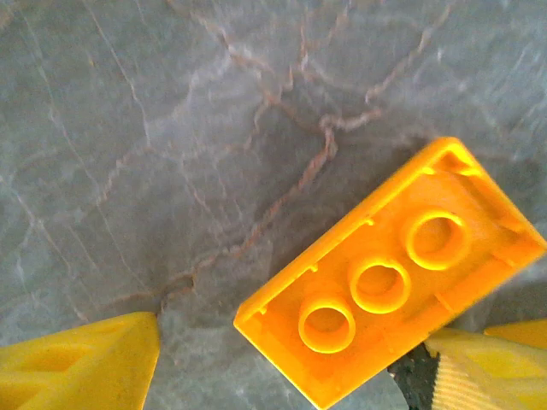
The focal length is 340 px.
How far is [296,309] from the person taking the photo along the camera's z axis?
8.3 cm

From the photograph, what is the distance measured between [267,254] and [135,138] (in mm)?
46

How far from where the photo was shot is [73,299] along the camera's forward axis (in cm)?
9.8

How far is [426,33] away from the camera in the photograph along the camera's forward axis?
0.248 ft

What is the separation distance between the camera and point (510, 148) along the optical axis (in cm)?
7.9

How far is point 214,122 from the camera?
84mm

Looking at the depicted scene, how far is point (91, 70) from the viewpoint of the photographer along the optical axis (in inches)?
3.32

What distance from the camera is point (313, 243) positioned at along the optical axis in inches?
3.46

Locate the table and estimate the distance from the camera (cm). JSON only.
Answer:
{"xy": [172, 128], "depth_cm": 8.5}

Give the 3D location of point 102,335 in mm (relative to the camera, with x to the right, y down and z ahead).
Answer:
(-39, 30, 78)

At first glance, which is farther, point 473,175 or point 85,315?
point 85,315

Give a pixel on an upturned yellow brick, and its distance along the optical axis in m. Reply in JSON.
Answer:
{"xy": [389, 273], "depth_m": 0.078}

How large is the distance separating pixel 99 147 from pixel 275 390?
3.32 inches

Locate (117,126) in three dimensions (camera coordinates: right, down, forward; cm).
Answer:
(-3.9, -2.0, 8.7)

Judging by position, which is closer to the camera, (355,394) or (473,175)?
(473,175)

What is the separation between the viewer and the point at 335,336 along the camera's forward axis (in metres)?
0.08

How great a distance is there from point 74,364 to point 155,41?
2.92 inches

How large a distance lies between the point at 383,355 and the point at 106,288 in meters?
0.08
